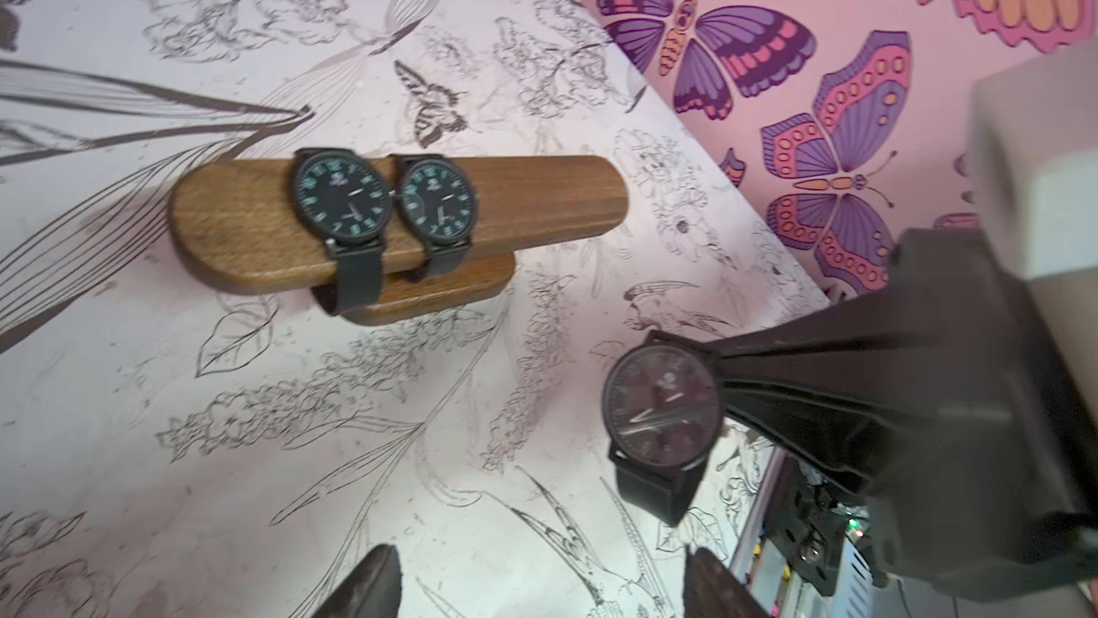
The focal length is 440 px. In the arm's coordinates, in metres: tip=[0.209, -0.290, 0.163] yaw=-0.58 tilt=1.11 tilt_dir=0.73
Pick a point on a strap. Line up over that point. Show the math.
Strap: pixel (360, 262)
Going straight down, the gripper lands at: (394, 602)
Error right in the image: about -0.053 m
Error up in the image: about 0.117 m
Image right, in the arm's axes = (cos(yaw), sin(yaw)) = (cos(-0.58), sin(-0.58)) = (0.836, -0.548)
Image up, in the arm's axes = (-sin(yaw), cos(yaw)) = (0.548, 0.836)
Move = error right * image right + error up * image up = -0.053 * (0.836, -0.548) + 0.117 * (0.548, 0.836) = (0.020, 0.127) m
New position = tip + move = (0.209, -0.290) + (0.020, 0.127) = (0.229, -0.163) m
Distance to move = sqrt(0.020^2 + 0.127^2) = 0.129 m
Already lined up (within 0.02 m)? 0.129 >= 0.02, so no
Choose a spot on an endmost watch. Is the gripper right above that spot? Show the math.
Endmost watch: pixel (663, 406)
Going straight down, the gripper lands at: (394, 602)
Error right in the image: about 0.050 m
Error up in the image: about 0.050 m
Image right, in the arm's axes = (cos(yaw), sin(yaw)) = (cos(-0.58), sin(-0.58)) = (0.836, -0.548)
Image up, in the arm's axes = (-sin(yaw), cos(yaw)) = (0.548, 0.836)
Move = error right * image right + error up * image up = 0.050 * (0.836, -0.548) + 0.050 * (0.548, 0.836) = (0.069, 0.014) m
New position = tip + move = (0.209, -0.290) + (0.069, 0.014) = (0.278, -0.276) m
Distance to move = sqrt(0.069^2 + 0.014^2) = 0.070 m
Lined up (within 0.02 m)? 0.070 >= 0.02, so no
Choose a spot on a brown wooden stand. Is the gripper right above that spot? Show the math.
Brown wooden stand: pixel (248, 248)
Going straight down, the gripper lands at: (394, 602)
Error right in the image: about -0.092 m
Error up in the image: about 0.106 m
Image right, in the arm's axes = (cos(yaw), sin(yaw)) = (cos(-0.58), sin(-0.58)) = (0.836, -0.548)
Image up, in the arm's axes = (-sin(yaw), cos(yaw)) = (0.548, 0.836)
Move = error right * image right + error up * image up = -0.092 * (0.836, -0.548) + 0.106 * (0.548, 0.836) = (-0.019, 0.139) m
New position = tip + move = (0.209, -0.290) + (-0.019, 0.139) = (0.190, -0.151) m
Distance to move = sqrt((-0.019)^2 + 0.139^2) = 0.140 m
Lined up (within 0.02 m)? 0.140 >= 0.02, so no
